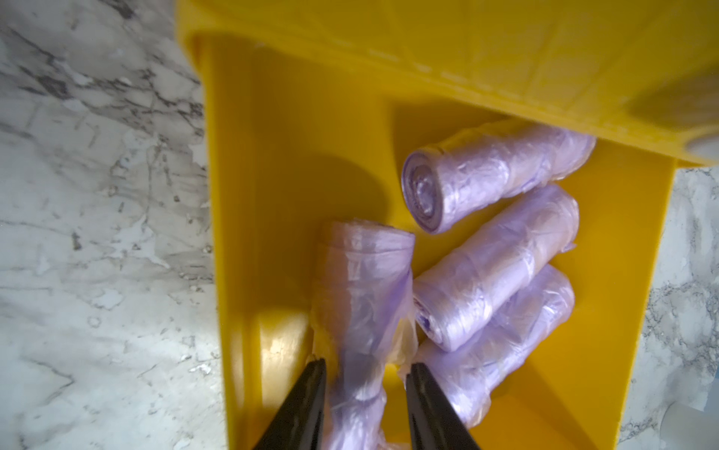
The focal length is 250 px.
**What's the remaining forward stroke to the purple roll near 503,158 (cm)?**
About 5cm

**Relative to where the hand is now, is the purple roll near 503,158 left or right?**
Right

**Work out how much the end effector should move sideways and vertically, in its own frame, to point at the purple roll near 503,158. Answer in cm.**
6cm right, then 6cm up

